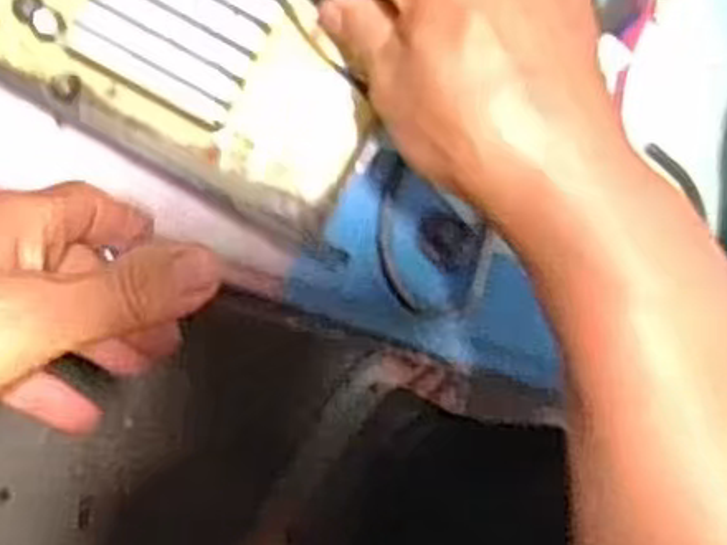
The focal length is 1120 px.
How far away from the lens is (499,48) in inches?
12.79

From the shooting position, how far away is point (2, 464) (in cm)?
72.8

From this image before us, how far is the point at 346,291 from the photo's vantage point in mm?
458

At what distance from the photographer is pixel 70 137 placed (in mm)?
428

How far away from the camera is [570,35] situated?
1.110ft

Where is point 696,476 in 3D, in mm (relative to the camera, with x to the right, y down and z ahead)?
(88, 53, 309)

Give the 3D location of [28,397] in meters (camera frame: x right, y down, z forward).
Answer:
(-0.117, 0.042, 0.400)

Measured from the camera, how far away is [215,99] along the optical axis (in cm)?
40.9

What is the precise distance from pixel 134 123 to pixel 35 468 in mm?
386

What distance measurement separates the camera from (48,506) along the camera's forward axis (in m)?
0.737

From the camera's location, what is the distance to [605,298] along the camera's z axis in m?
0.317

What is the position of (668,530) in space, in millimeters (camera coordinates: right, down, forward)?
(81, 67, 309)

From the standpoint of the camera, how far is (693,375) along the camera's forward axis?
0.317m
